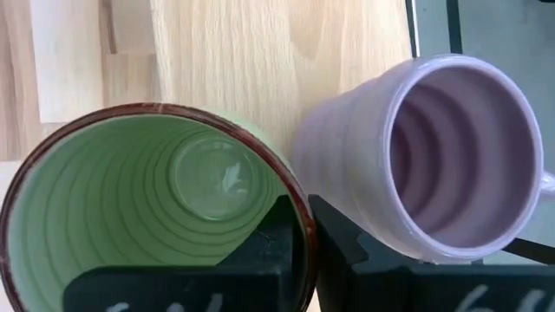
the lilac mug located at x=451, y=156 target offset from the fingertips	right 7.8 cm, up 0.7 cm, forward 3.5 cm
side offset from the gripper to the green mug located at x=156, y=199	left 7.5 cm
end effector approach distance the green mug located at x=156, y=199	3.8 cm
